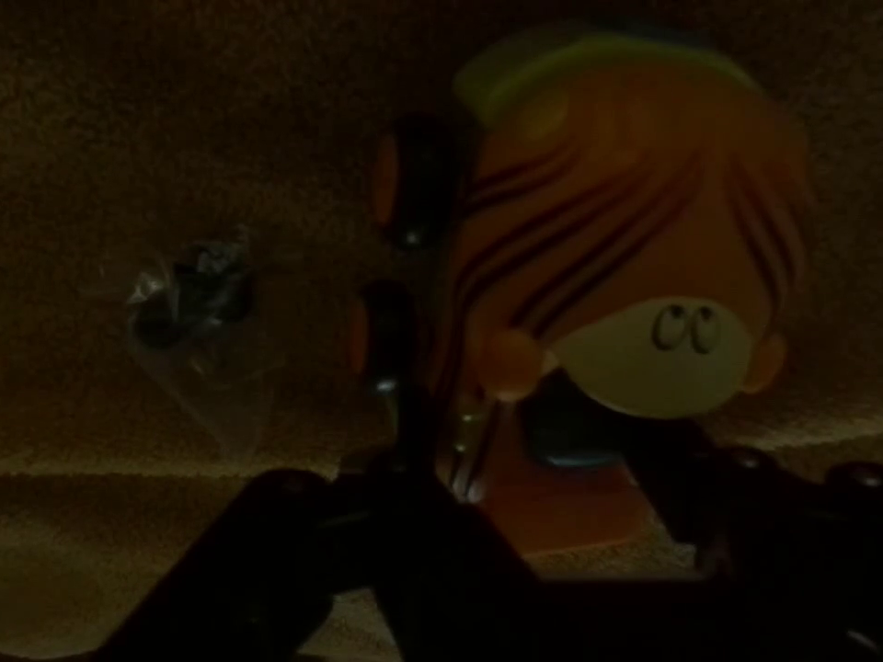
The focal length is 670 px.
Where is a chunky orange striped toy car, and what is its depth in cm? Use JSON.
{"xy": [629, 200], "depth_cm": 12.1}
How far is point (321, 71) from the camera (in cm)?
15.6
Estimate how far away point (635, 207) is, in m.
0.121
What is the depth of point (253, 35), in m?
0.152
